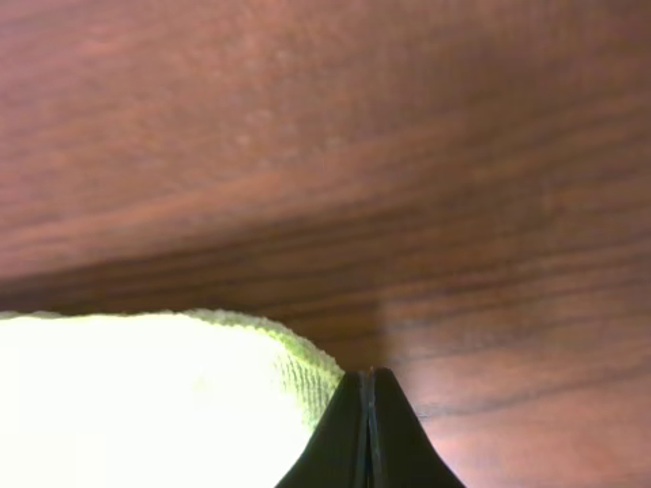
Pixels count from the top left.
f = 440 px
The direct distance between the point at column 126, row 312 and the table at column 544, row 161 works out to 14.2 cm.
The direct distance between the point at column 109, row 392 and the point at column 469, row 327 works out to 11.3 cm.
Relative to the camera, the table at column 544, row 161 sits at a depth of 12.1 cm.
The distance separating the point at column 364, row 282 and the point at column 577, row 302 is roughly 6.1 cm.
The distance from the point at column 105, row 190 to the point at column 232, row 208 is 4.7 cm.
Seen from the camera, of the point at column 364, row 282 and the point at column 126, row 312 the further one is the point at column 126, row 312.
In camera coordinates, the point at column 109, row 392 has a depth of 14.2 cm.
